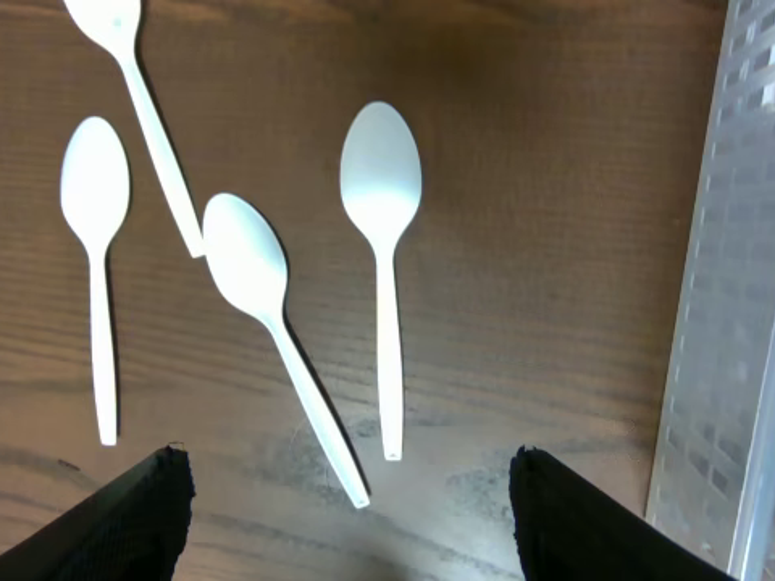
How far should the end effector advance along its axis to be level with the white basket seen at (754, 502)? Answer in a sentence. Along the tool axis, the white basket sits beyond the tool tip by 4.0 centimetres.
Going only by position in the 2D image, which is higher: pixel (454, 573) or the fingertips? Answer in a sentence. The fingertips are higher in the 2D image.
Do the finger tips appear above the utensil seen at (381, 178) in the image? No.
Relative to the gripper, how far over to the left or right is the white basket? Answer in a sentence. Lining my fingers up with the white basket takes a sideways move of 12.3 centimetres right.
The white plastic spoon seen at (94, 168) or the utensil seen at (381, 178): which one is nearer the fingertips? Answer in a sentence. The jaws are nearer to one of the white plastic spoon seen at (94, 168) and the utensil seen at (381, 178), namely the utensil.
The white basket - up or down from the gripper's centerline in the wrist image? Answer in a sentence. In the camera picture, the vertical way to aim at the white basket is down.
